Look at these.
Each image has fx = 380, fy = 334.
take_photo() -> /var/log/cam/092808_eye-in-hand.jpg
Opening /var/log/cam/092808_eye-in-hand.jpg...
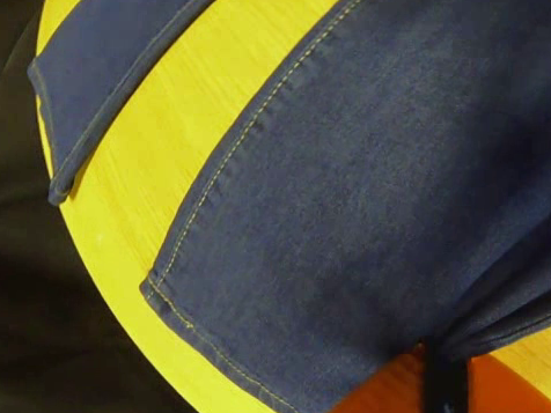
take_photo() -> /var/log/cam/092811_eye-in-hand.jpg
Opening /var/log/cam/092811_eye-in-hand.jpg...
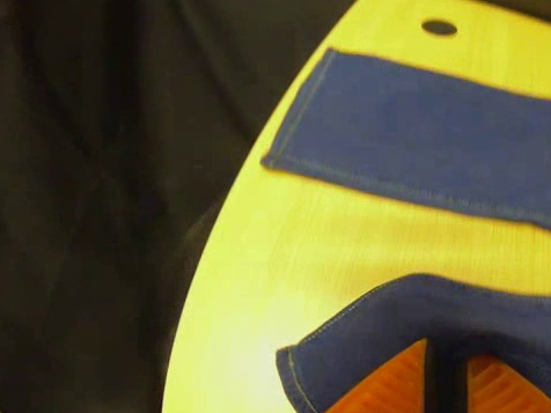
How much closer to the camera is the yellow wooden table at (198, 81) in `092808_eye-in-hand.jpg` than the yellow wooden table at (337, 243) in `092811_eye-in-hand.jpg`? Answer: 10.7 cm
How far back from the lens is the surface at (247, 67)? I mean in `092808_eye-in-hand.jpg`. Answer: 16.0 cm
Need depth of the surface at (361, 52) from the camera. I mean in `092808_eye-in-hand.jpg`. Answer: 12.7 cm
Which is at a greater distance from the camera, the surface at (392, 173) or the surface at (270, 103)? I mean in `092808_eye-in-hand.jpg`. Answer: the surface at (270, 103)
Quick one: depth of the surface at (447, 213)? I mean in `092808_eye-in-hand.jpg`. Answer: 11.0 cm
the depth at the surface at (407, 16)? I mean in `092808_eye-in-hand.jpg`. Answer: 11.8 cm
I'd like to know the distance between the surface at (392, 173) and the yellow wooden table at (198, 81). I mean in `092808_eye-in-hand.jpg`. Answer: 11.5 cm
